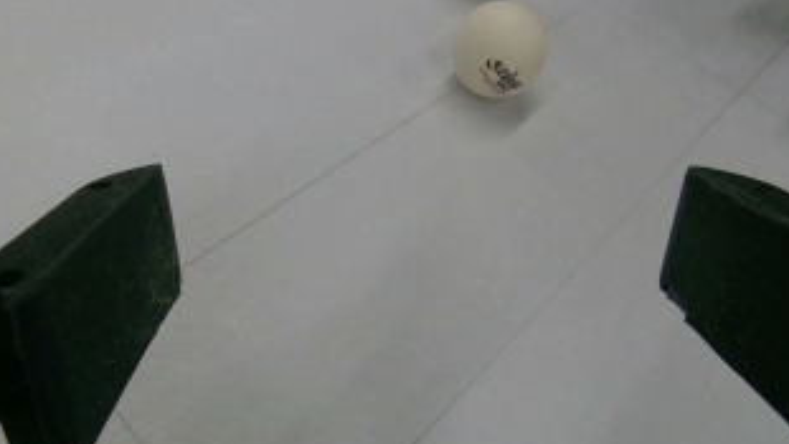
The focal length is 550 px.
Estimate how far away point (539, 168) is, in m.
0.229
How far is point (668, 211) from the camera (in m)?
0.226
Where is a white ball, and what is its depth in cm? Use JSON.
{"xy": [498, 41], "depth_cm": 21.9}
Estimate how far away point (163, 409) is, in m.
0.156
